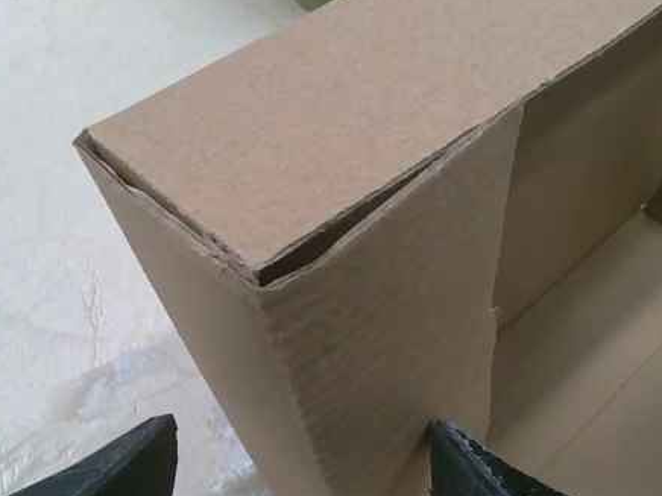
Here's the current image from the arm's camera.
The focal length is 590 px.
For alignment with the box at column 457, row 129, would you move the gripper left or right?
right
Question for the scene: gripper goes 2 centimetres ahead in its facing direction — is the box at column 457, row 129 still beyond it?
no
